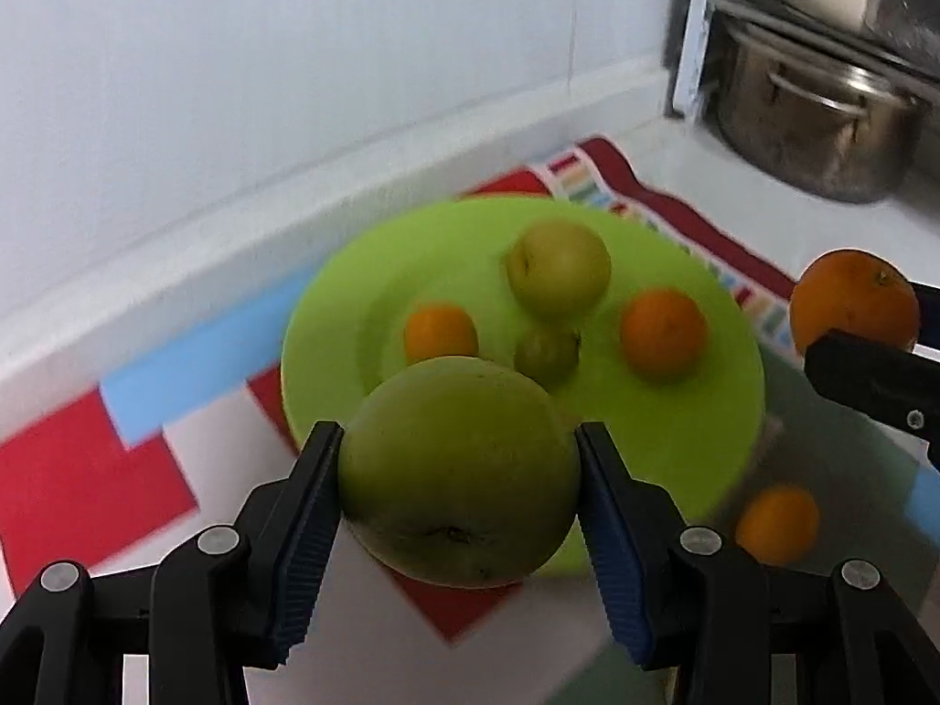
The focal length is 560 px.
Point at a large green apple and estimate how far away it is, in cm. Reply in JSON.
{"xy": [461, 471], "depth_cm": 9.2}
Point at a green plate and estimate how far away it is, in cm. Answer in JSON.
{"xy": [337, 329], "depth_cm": 25.7}
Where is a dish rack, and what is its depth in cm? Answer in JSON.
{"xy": [917, 82], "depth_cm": 27.5}
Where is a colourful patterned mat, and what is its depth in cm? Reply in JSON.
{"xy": [81, 475], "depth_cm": 20.3}
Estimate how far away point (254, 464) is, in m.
0.220
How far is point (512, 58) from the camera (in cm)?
33.9
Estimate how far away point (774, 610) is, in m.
0.063
